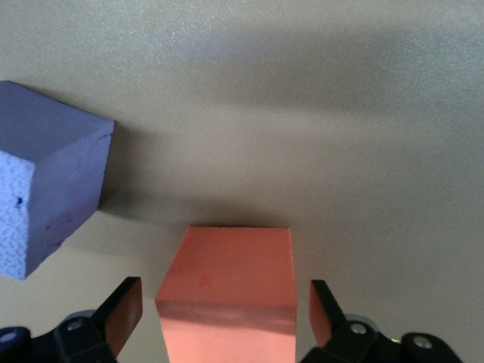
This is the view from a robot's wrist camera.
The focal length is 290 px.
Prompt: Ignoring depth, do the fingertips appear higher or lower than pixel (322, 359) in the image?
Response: higher

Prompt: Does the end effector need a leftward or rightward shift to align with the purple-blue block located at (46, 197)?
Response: left

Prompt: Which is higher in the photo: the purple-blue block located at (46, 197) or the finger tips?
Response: the purple-blue block located at (46, 197)

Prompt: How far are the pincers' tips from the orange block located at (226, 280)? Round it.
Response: 3 centimeters

